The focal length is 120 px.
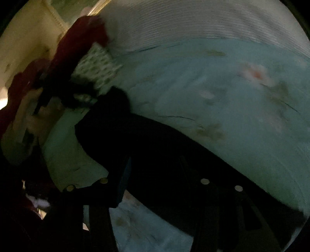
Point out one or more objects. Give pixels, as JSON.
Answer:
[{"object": "white ribbed blanket", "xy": [194, 23]}, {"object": "pants", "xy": [155, 147]}]

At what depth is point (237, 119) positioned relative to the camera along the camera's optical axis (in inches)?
7.19

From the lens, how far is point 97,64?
47.3 cm

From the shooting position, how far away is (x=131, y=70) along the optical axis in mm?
443

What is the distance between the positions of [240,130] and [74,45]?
0.712 meters

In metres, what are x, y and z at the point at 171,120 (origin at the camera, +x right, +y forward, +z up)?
(0.036, 0.253, 0.017)

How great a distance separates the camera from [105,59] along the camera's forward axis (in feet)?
1.598

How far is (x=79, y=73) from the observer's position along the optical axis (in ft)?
1.452

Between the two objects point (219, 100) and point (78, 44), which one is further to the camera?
point (78, 44)

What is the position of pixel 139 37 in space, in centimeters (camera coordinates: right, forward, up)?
(-6.5, 42.0, 40.8)

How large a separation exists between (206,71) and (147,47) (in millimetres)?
335

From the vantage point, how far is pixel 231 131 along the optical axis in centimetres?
17.9

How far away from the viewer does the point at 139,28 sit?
0.378 m

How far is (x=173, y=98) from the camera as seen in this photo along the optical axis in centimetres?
28.5

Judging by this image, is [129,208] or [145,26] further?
[145,26]

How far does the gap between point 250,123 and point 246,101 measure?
54mm

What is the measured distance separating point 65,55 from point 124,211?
2.232 feet

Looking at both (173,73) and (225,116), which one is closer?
(225,116)
